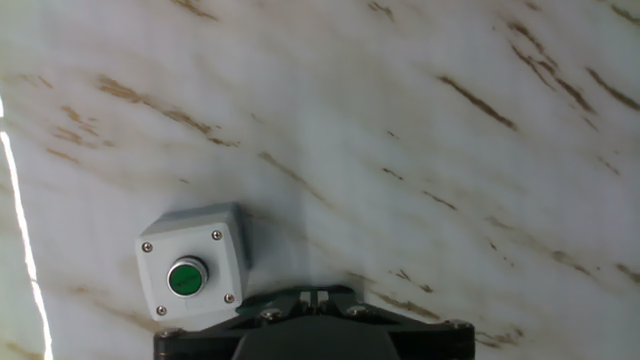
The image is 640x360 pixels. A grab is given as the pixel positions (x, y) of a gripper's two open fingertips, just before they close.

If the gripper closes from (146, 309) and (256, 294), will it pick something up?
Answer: Yes

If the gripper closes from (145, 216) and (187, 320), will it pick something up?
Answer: Yes

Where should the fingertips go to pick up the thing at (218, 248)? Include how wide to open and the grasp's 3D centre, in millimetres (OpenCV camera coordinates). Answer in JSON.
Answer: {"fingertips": [[136, 273], [252, 252]], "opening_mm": 90, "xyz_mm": [-99, 68, 351]}

